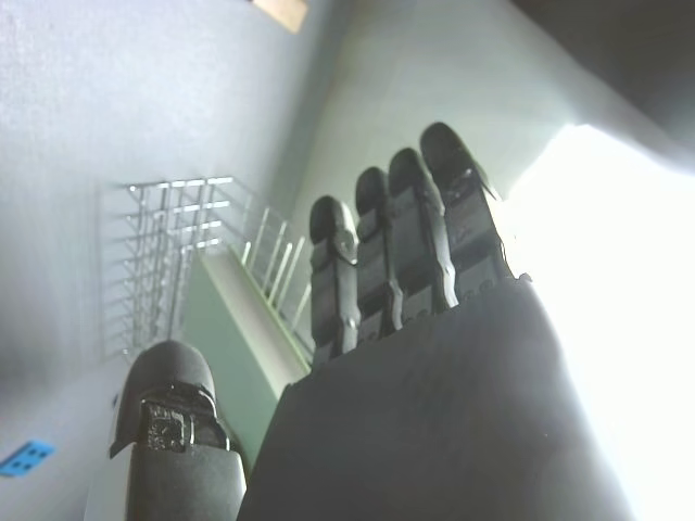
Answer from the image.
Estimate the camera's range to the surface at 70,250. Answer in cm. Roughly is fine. It's roughly 30 centimeters from the lens.
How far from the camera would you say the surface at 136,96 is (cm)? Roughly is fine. The depth is 27 centimeters.
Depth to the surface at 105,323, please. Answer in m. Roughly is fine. I'd estimate 0.38 meters.
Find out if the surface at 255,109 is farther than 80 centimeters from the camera Nope
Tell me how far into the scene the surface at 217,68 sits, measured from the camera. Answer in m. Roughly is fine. Close to 0.31 meters.
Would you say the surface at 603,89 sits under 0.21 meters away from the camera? Nope
